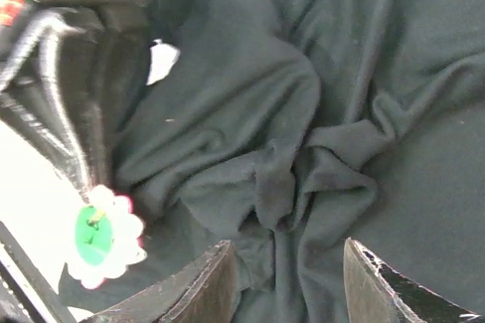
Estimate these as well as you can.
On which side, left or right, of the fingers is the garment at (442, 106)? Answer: right
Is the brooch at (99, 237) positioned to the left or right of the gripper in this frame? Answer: left
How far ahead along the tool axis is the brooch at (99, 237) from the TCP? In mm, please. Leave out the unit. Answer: 60
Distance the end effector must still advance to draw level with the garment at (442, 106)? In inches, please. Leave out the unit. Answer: 4.1
